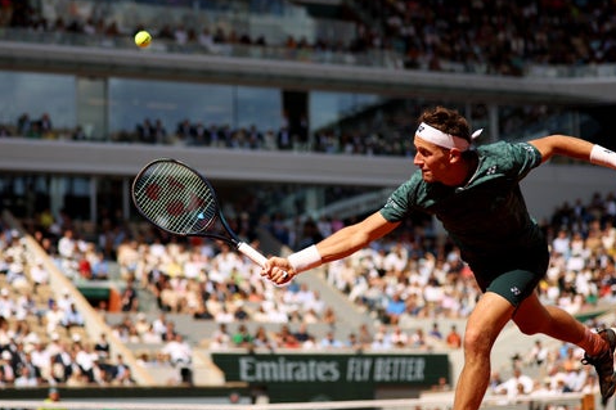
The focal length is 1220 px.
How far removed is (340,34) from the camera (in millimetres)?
43365

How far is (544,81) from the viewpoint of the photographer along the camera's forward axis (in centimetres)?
4428

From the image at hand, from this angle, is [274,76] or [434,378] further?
[274,76]

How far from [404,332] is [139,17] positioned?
1459 cm

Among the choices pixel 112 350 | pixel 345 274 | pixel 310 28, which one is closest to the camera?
pixel 112 350

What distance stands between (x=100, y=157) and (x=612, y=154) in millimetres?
31294

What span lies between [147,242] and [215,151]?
16.2 ft

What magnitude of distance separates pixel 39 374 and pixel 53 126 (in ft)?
45.5

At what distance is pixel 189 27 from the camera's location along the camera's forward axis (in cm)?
4070

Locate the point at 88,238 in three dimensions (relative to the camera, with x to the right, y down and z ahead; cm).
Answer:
(-656, 100, 3634)

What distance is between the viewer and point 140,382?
27097 mm

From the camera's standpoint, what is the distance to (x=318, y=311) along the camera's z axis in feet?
112

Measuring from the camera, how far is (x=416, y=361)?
3060 centimetres

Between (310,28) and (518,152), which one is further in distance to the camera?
(310,28)

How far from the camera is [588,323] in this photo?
104 ft

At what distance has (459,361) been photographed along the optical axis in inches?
1217

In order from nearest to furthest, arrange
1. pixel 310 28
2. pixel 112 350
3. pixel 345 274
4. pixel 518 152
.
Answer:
pixel 518 152, pixel 112 350, pixel 345 274, pixel 310 28

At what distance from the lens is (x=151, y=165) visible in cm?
950

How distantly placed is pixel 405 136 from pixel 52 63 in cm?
1251

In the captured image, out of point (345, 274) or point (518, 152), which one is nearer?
point (518, 152)

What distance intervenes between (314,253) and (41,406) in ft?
45.0

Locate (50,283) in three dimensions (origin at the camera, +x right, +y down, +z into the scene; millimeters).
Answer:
(-6769, 2064, 32029)

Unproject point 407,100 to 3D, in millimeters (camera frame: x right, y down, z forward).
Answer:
(3489, -3670, 43196)
